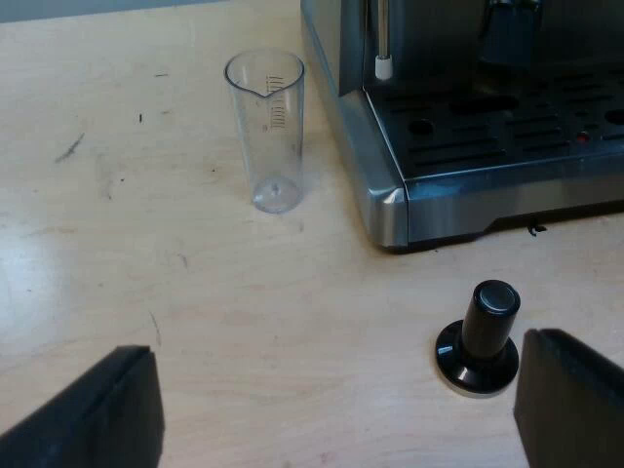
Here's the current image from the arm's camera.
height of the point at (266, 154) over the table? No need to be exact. It's 61mm up.
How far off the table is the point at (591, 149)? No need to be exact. It's 56mm up.
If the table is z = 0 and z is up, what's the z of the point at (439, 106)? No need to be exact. It's 56mm up.
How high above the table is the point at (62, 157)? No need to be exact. It's 0mm up.
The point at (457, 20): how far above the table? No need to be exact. Its height is 106mm.
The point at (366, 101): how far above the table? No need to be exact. It's 55mm up.
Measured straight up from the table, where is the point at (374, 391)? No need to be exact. It's 0mm up.
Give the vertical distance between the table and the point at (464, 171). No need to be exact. It's 56mm up.
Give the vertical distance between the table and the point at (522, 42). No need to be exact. It's 192mm up.
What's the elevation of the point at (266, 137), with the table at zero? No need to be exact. Its height is 77mm.
